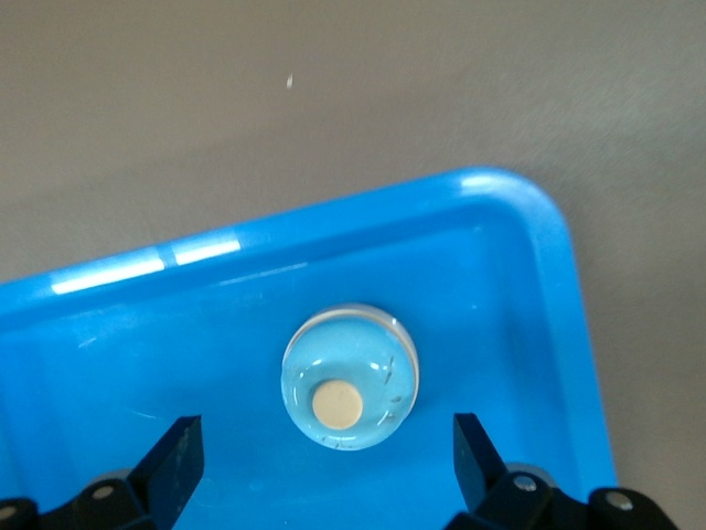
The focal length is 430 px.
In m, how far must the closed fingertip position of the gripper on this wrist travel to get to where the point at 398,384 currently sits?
0.033

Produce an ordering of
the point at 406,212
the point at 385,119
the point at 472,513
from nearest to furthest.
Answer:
the point at 472,513 → the point at 406,212 → the point at 385,119

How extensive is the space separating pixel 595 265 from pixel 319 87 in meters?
0.152

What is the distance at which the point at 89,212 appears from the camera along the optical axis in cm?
22.3

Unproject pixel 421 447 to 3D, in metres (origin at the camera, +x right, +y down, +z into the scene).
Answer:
(0.033, 0.089, 0.210)

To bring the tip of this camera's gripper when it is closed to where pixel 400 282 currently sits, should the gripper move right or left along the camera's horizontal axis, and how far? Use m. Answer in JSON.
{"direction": "right", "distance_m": 0.032}

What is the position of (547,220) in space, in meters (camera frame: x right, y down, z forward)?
(0.074, -0.018, 0.163)

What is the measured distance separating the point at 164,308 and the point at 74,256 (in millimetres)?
59

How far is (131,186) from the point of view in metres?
0.219

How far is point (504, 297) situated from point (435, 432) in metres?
0.074

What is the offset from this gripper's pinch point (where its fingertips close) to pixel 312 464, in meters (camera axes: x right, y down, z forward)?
(-0.011, 0.042, 0.055)

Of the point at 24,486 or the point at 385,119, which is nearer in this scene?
the point at 385,119

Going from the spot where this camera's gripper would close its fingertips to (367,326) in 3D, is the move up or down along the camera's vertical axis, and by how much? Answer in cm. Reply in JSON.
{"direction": "up", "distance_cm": 3.4}

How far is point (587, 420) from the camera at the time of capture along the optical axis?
17.1 cm

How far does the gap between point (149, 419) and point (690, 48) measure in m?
0.310

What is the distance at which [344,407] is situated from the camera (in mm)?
167

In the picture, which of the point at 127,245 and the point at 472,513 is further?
the point at 127,245

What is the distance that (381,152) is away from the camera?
0.201 meters

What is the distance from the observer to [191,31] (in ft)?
0.677

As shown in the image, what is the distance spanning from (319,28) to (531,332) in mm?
168

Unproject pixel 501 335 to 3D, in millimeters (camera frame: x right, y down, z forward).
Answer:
(68, 32, 199)

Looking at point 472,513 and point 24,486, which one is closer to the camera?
point 472,513

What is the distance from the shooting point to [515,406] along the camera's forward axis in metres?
0.201

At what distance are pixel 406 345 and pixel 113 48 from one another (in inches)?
8.10

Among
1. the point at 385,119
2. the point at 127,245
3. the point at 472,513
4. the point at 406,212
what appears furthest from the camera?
the point at 127,245

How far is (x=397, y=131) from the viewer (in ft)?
0.651

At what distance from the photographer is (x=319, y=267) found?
0.207 meters
